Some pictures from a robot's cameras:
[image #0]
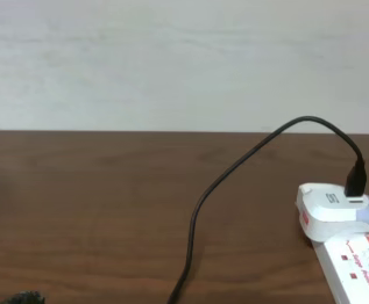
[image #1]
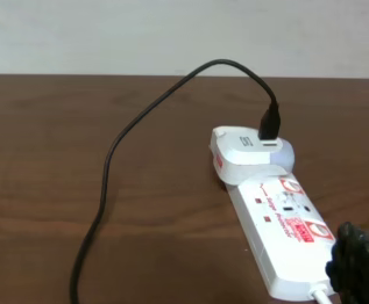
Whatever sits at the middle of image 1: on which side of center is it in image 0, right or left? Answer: Right
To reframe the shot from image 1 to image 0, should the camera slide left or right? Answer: Left
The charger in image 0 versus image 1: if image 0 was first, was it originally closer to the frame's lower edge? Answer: Yes
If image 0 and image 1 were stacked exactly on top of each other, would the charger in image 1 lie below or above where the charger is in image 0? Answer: Above
